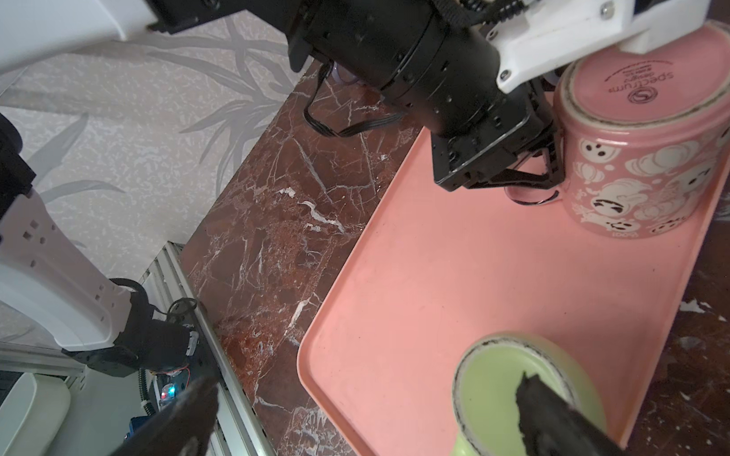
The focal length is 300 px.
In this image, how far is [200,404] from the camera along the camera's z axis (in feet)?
0.282

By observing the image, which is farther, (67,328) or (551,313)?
(67,328)

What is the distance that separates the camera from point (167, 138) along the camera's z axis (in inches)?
25.16

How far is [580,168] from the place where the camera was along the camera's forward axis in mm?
195

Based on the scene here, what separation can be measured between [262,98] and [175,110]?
0.634 feet

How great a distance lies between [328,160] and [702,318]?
0.442 metres

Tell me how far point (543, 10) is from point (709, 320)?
21.4 centimetres

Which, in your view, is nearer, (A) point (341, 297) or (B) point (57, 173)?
(A) point (341, 297)

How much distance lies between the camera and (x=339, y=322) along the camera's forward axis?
13.81 inches

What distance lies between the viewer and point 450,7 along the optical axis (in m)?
0.141

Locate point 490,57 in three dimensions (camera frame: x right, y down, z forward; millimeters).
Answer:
(70, -90, 167)

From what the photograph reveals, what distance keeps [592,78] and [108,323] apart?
0.492m

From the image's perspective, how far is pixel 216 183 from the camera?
0.731 m

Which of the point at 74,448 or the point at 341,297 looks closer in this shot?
the point at 341,297

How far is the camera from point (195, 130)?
2.187 ft

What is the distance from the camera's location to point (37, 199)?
0.251m

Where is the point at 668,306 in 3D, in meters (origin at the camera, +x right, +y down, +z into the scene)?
(0.207, 0.049, 0.207)
